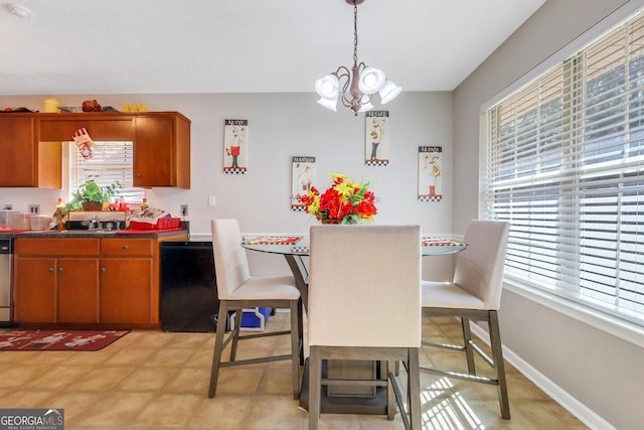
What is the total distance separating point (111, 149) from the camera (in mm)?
3262

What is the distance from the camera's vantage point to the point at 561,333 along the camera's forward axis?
1691 millimetres

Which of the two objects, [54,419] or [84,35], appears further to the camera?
[84,35]

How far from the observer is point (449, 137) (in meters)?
3.21

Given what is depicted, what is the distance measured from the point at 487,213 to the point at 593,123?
1.16m

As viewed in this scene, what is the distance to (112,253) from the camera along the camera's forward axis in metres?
2.71

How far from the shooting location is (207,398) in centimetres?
175

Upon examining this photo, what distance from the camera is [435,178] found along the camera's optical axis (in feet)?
10.5

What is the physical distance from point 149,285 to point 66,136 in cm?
174

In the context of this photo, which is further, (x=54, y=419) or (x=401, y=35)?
(x=401, y=35)

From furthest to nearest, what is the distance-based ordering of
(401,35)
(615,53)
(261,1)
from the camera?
1. (401,35)
2. (261,1)
3. (615,53)

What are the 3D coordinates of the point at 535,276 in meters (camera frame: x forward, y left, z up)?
(2.00, -1.42, -0.41)

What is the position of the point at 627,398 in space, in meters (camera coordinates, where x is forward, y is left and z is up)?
(1.32, -1.34, -0.80)

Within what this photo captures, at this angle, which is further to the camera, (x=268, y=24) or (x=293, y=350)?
(x=268, y=24)

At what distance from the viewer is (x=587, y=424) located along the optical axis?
4.91 feet

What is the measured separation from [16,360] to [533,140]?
396 centimetres

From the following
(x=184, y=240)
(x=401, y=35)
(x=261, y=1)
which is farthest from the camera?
(x=184, y=240)

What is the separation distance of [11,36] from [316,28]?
223 centimetres

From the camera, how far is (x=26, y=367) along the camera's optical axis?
208cm

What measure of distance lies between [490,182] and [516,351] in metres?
1.31

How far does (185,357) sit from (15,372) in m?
1.06

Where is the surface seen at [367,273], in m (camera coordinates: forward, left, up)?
(1.15, -0.17, -0.22)

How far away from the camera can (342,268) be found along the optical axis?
115 cm
